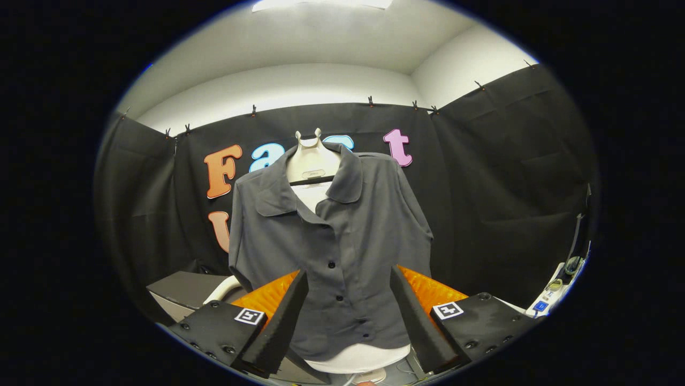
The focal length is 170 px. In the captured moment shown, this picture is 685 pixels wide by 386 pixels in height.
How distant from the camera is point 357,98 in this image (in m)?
1.371

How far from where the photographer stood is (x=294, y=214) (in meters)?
0.385

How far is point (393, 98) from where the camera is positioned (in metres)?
1.476

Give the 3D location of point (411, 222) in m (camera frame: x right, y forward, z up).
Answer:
(0.162, 0.409, -0.078)

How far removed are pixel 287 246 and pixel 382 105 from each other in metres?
1.422

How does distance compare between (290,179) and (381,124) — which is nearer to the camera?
(290,179)

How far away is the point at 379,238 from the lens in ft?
1.305

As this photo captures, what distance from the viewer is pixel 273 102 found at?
1.182 meters

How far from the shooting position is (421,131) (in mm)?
1272

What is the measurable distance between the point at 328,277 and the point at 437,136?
1.477 m

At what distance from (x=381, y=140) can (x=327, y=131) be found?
1.348 feet

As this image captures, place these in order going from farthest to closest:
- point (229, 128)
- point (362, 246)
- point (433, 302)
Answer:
point (229, 128), point (362, 246), point (433, 302)

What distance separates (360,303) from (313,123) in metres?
1.248

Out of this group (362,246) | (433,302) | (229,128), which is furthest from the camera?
(229,128)

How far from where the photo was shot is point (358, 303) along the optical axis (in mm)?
354

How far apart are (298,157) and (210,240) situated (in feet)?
3.870

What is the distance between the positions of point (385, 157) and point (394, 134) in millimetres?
895

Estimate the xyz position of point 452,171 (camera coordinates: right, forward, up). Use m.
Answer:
(0.844, 1.187, 0.225)

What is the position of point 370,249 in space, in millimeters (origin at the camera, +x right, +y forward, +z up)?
(54, 391, -145)

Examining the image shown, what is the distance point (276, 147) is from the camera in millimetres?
1092

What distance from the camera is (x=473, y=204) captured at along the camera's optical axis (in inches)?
39.41

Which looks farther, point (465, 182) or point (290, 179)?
point (465, 182)

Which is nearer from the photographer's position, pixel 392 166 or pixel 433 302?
pixel 433 302
